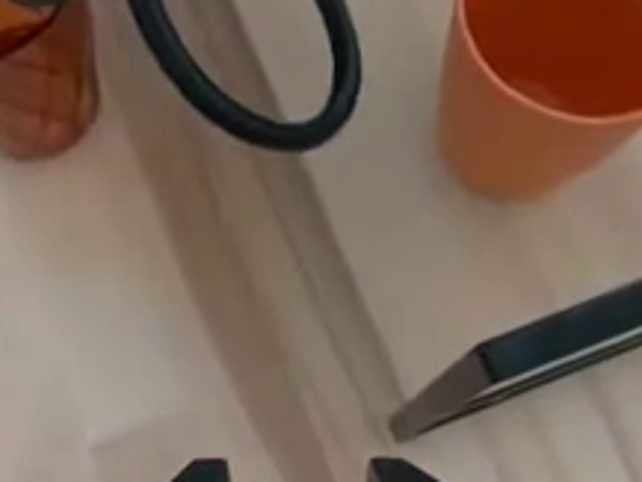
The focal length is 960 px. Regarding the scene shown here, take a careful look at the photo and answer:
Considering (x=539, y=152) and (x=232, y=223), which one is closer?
(x=539, y=152)

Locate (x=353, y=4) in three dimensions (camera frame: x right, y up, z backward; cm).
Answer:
(1.2, 9.9, -42.2)

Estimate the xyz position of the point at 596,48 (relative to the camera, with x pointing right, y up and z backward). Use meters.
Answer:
(0.098, 0.068, -0.368)

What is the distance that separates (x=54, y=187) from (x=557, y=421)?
0.24 metres

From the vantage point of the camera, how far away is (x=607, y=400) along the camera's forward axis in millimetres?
419

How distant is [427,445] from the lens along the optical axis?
40.9 cm

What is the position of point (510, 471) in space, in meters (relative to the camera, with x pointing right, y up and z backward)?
(0.078, -0.097, -0.408)

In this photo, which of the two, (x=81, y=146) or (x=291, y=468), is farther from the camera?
(x=81, y=146)

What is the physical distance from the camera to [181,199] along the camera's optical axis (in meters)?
0.44

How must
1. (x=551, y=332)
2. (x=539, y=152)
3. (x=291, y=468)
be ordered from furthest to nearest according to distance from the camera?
(x=291, y=468) > (x=539, y=152) > (x=551, y=332)

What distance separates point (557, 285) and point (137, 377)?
0.18m

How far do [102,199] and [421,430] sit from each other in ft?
0.59

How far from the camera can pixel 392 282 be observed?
38.3cm

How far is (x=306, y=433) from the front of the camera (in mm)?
408

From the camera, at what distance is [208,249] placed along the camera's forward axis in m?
0.43

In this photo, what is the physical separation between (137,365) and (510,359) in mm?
219

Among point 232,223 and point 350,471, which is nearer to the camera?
point 350,471

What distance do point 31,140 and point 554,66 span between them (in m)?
0.22

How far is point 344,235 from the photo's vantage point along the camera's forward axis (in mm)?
389

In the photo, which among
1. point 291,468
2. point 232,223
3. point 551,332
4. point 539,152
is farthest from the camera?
point 232,223

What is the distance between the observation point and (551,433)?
1.357 ft

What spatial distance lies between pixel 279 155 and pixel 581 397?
16.9 cm

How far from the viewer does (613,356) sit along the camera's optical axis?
0.42m
